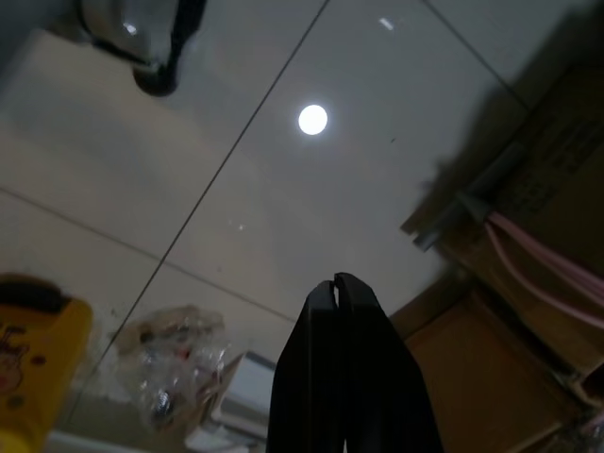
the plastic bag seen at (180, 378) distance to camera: 75.7 cm
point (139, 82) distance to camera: 55.0 cm
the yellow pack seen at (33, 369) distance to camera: 55.9 cm
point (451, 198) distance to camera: 73.5 cm
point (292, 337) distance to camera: 8.0 cm
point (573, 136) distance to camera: 57.6 cm
